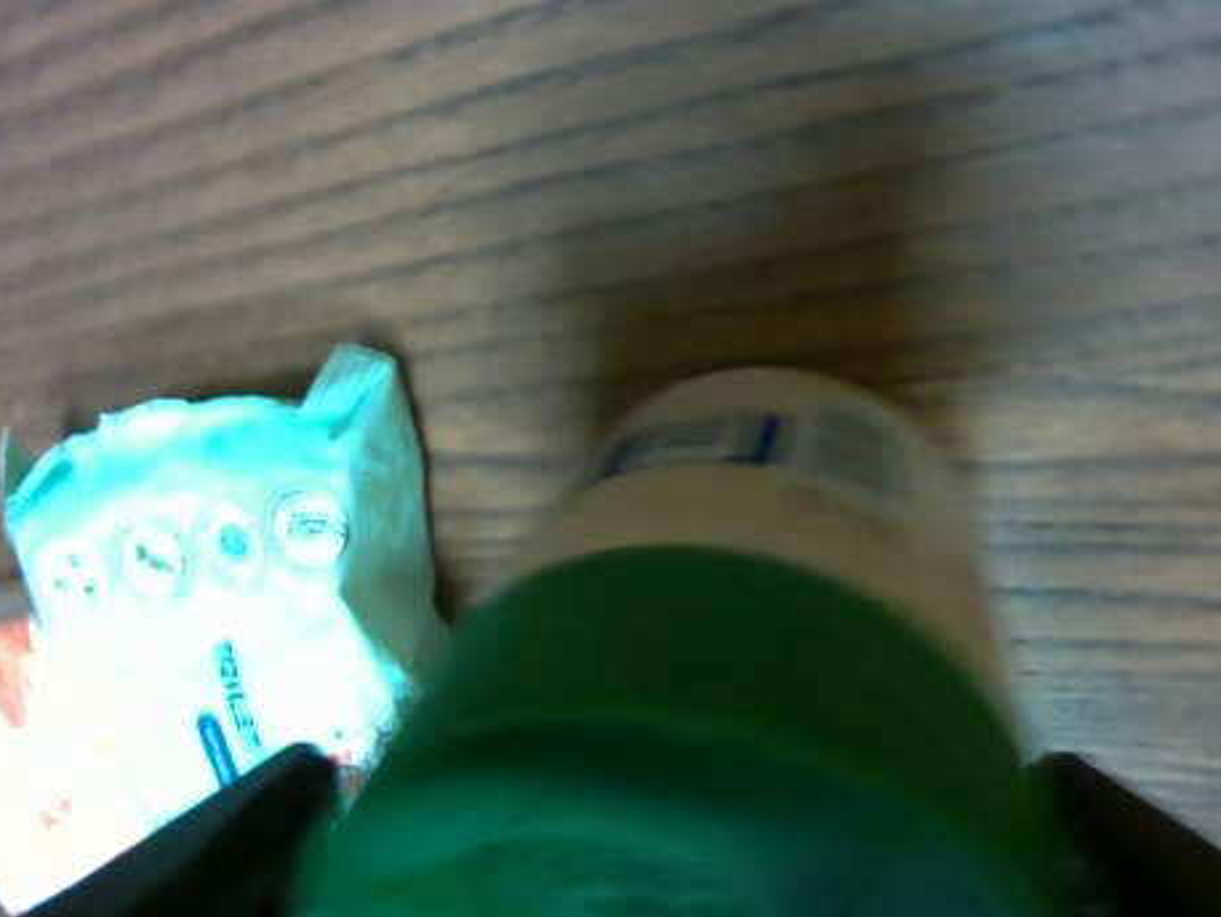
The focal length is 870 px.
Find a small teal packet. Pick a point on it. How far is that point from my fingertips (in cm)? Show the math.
Where the fingertips would meet: at (702, 793), depth ≈ 9.5 cm
Small teal packet: at (217, 521), depth ≈ 13.6 cm
Forward = object depth − fingertip depth = 13.6 − 9.5 = 4.1 cm
Right of the fingertips ≈ -7.7 cm
Down from the fingertips ≈ -2.8 cm
Distance = √(forward² + right² + down²) = √(4.1² + (-7.7)² + (-2.8)²) = 9.2 cm
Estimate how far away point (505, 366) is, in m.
0.141
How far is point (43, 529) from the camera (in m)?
0.141
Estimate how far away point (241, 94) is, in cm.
13.1
